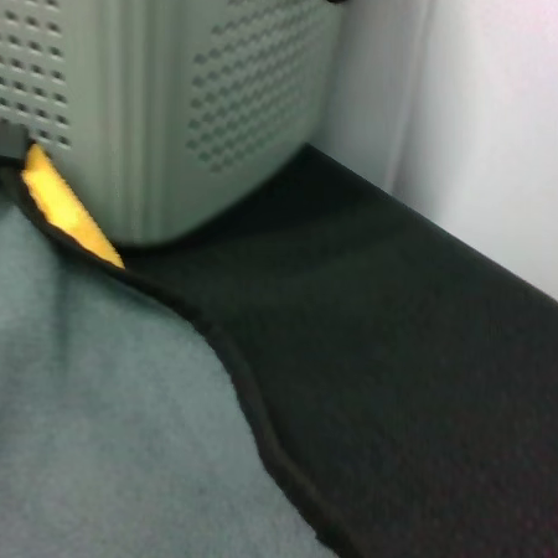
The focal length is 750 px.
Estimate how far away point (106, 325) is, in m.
0.32
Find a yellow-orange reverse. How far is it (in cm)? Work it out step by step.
Pixel: (65, 211)
Edges: (51, 225), (81, 203)
Size in the image = √((81 − 51)² + (225 − 203)²) = 37 px
Physical size ≈ 1.7 cm
Depth = focal length × physical size ÷ size in the image = 750 × 1.7 ÷ 37 = 34.5 cm
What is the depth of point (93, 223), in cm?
33.5
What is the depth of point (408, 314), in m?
0.35
